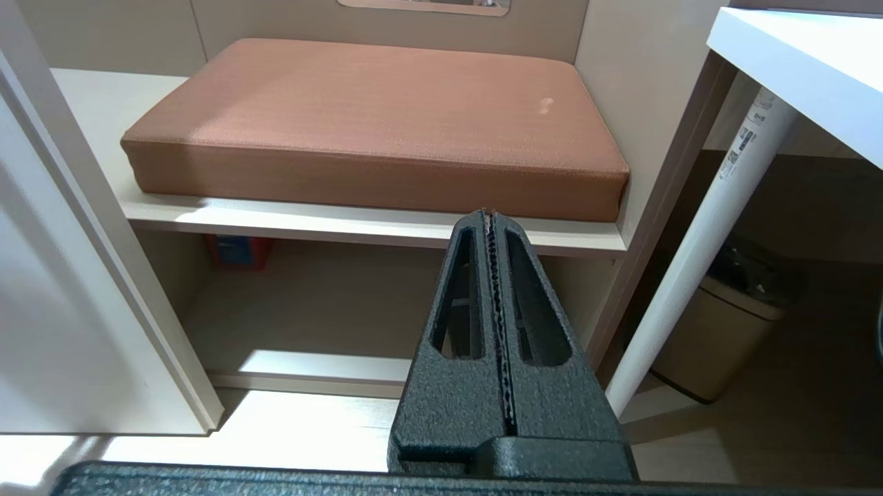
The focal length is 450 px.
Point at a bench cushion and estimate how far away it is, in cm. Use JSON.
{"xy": [380, 117], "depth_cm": 64.7}
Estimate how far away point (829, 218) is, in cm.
118.8
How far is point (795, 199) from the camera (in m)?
1.140
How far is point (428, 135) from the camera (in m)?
0.616
